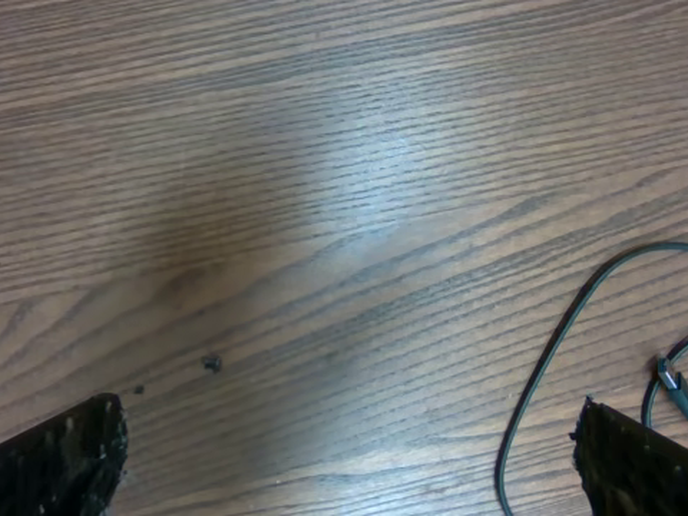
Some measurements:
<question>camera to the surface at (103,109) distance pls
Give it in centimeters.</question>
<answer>22.6 cm.</answer>
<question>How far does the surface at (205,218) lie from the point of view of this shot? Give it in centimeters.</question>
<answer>23.5 cm.</answer>
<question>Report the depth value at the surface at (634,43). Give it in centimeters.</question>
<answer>24.0 cm.</answer>
